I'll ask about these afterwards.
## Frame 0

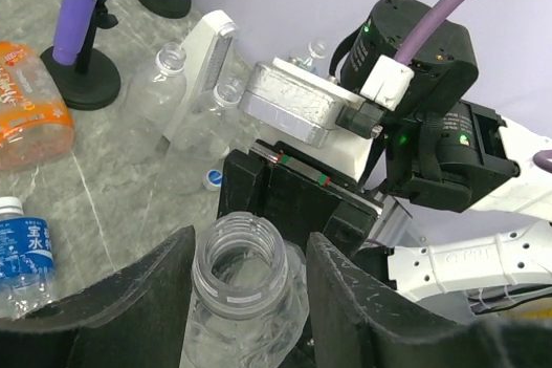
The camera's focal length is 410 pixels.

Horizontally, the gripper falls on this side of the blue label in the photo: right
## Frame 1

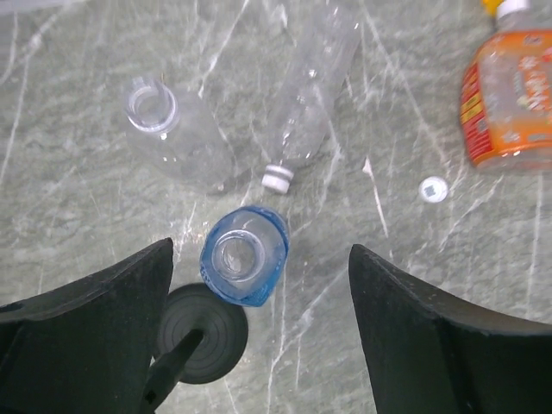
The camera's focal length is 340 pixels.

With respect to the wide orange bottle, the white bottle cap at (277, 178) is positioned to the left in the frame.
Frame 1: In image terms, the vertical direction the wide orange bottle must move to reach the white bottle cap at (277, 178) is down.
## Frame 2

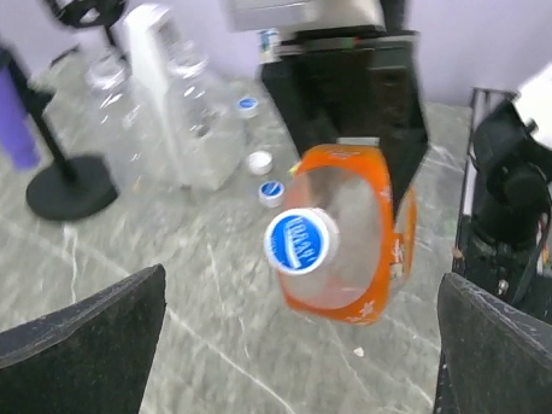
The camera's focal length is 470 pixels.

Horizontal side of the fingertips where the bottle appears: left
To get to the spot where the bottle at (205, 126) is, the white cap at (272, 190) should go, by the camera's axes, 5.2 cm to the left, 5.2 cm up and 11.4 cm back.
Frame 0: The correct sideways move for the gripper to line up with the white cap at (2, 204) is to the left.
